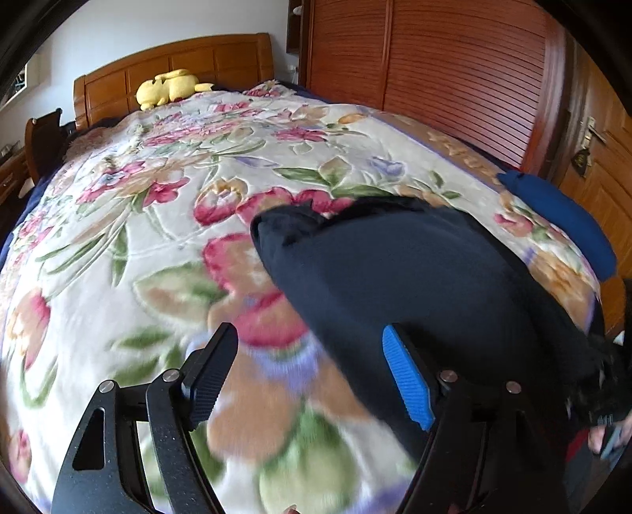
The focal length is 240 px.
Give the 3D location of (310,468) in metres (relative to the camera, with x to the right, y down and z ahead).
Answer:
(0.001, 0.130, 0.115)

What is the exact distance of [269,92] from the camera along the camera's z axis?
1.128 meters

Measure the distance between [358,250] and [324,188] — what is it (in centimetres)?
22.7

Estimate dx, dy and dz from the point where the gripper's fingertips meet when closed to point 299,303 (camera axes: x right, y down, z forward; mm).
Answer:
(-7, -7, 49)

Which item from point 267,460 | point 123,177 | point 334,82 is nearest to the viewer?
point 267,460

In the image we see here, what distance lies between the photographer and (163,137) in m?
0.617

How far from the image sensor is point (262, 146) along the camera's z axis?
480 millimetres

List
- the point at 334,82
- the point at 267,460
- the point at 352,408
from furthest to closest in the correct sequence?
the point at 334,82
the point at 352,408
the point at 267,460

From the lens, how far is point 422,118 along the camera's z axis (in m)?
0.708

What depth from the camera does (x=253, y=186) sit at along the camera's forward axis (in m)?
0.359

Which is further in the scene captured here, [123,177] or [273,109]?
[273,109]

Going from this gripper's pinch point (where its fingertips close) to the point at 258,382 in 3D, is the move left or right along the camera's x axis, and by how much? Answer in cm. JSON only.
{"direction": "left", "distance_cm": 3.7}

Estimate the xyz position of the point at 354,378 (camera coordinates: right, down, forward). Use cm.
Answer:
(2.8, 7.1, 13.9)

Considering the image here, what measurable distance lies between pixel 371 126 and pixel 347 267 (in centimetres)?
54.8

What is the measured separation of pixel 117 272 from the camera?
225 millimetres

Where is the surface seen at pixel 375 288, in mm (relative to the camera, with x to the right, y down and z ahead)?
(40, 14, 145)

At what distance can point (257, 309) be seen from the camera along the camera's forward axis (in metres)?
0.206

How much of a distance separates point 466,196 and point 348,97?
92.3 centimetres

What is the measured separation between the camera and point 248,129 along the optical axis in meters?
0.563

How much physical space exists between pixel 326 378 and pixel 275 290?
0.306ft

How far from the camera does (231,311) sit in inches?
8.02

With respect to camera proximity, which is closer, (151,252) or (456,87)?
(151,252)

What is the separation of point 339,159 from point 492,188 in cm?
33.2

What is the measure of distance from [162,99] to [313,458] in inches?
59.34

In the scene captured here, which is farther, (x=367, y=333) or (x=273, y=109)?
(x=273, y=109)

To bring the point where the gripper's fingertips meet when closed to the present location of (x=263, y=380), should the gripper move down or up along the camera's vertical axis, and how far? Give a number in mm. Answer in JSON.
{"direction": "down", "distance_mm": 49}

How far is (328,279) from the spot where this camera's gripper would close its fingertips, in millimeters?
41
